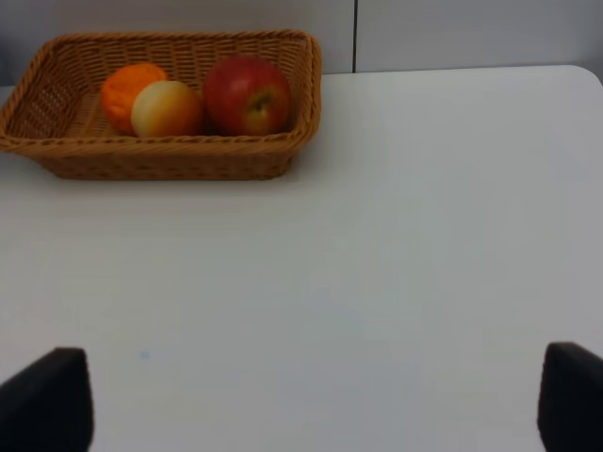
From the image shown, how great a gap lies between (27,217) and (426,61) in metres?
0.467

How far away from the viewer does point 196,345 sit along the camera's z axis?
1.428 ft

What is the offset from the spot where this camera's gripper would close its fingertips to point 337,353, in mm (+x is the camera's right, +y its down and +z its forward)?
(23, 62, 306)

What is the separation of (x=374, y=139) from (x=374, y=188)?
0.076 m

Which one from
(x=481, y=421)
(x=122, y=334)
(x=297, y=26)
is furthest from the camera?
(x=297, y=26)

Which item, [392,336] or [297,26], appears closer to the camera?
[392,336]

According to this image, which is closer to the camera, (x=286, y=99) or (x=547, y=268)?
(x=547, y=268)

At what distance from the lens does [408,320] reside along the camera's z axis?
44.4cm

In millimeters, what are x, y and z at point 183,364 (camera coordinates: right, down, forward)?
(-87, 100, 424)

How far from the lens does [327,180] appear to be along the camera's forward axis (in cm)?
55.9

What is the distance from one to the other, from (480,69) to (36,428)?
0.682m

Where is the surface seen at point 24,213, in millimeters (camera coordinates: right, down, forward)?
(-260, -16, 541)

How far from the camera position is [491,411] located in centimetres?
39.2

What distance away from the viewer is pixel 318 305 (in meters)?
0.457

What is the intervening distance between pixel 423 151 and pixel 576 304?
214 mm

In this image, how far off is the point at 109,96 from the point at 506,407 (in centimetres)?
43.7

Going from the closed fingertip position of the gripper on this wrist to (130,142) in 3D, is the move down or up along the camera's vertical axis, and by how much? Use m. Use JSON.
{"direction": "up", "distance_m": 0.107}

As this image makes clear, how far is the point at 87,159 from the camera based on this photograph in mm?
523

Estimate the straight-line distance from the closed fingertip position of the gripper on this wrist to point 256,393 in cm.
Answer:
30.2

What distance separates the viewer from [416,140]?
0.597 meters

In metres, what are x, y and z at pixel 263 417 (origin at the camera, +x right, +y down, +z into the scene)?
(-0.026, 0.130, 0.394)

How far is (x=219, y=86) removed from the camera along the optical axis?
52.9cm

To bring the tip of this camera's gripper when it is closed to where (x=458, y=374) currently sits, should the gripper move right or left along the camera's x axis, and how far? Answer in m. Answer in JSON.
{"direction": "right", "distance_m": 0.109}

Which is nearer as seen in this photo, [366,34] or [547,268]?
[547,268]

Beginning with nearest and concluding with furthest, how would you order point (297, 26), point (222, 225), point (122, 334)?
point (122, 334)
point (222, 225)
point (297, 26)

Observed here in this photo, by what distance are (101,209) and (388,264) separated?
275 mm

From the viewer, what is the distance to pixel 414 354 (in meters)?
0.424
